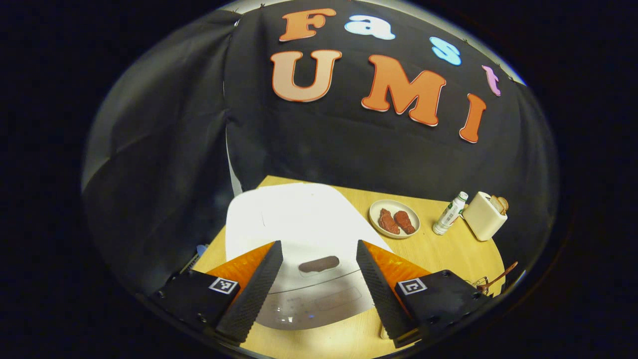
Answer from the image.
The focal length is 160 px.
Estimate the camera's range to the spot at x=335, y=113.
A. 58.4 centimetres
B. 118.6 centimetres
A
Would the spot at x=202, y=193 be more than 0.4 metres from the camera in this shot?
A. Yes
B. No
A
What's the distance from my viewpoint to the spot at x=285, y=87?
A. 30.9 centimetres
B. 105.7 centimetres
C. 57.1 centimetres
C
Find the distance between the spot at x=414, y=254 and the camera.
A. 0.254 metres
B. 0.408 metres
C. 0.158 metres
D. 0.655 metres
B
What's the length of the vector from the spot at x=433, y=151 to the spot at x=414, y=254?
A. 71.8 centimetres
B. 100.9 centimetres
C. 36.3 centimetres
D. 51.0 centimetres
D
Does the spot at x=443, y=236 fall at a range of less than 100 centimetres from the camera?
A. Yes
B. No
A
